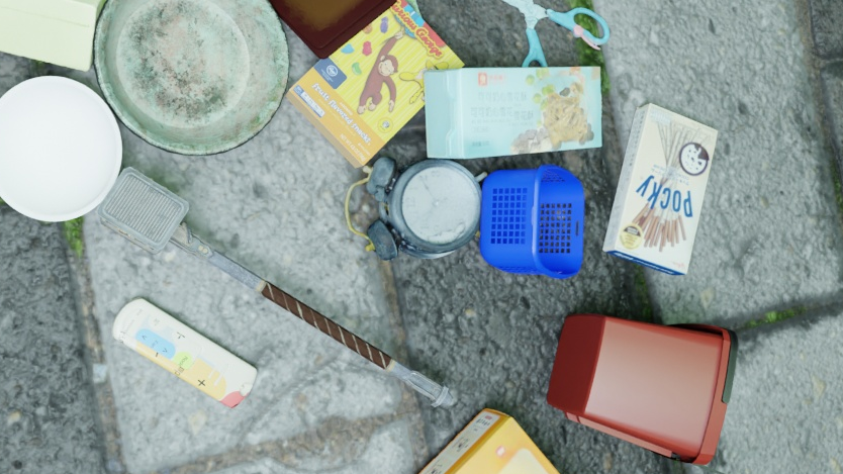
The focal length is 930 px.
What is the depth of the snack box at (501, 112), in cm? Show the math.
Endpoints: (424, 112), (602, 107)
Real size ≈ 15.6 cm
Size in the image = √((602 - 424)² + (112 - 107)²) = 178 px
Distance = focal length × real size / size in the image = 930 × 15.6 / 178 = 81.5 cm
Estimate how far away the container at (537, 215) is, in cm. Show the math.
Endpoints: (543, 165), (543, 275)
Real size ≈ 9.7 cm
Size in the image = 275 - 165 = 110 px
Distance = focal length × real size / size in the image = 930 × 9.7 / 110 = 82.0 cm
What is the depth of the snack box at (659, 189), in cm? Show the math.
Endpoints: (680, 114), (644, 266)
Real size ≈ 15.1 cm
Size in the image = √((680 - 644)² + (266 - 114)²) = 156 px
Distance = focal length × real size / size in the image = 930 × 15.1 / 156 = 90.0 cm
